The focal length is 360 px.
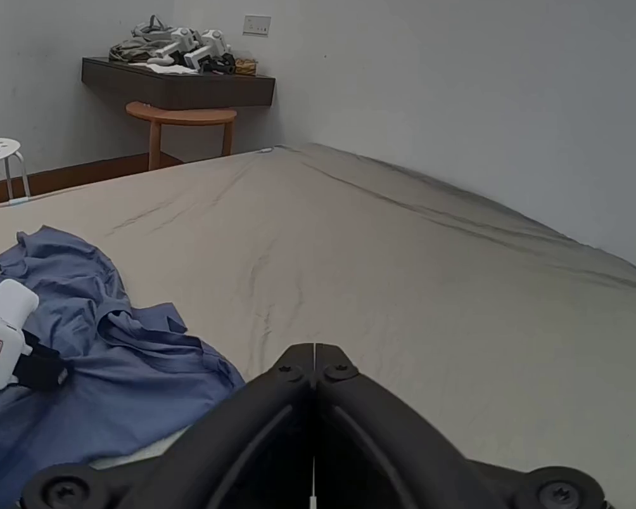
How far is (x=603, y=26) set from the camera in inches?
30.21

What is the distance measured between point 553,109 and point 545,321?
781 mm

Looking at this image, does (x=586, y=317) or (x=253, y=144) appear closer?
(x=586, y=317)

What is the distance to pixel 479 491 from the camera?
0.171 feet

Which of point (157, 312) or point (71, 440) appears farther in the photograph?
point (157, 312)

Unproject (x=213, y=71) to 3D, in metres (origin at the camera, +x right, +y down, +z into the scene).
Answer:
(-0.463, -0.784, 1.376)

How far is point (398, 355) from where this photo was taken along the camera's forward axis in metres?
0.533

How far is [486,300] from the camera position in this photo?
27.26 inches

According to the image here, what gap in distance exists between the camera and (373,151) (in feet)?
4.685

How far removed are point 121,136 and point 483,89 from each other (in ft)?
6.663

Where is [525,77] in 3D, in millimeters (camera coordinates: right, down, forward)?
(724, -581, 997)

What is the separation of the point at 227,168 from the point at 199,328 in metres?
0.691

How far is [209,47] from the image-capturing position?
132.1cm

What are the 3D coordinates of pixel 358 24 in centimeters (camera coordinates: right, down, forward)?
(16.8, -92.5, 124.6)

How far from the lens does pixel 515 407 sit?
1.503 ft

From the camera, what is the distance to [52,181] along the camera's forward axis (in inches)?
66.55

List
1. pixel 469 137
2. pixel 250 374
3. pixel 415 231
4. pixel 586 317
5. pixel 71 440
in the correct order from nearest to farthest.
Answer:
pixel 71 440 < pixel 250 374 < pixel 586 317 < pixel 415 231 < pixel 469 137

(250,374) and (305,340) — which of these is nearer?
(250,374)

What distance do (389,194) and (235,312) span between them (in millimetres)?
717

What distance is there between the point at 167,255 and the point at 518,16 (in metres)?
1.296

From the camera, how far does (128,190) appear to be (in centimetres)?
82.0

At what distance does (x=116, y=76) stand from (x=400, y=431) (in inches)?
69.96

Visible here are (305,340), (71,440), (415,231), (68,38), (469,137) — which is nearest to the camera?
(71,440)
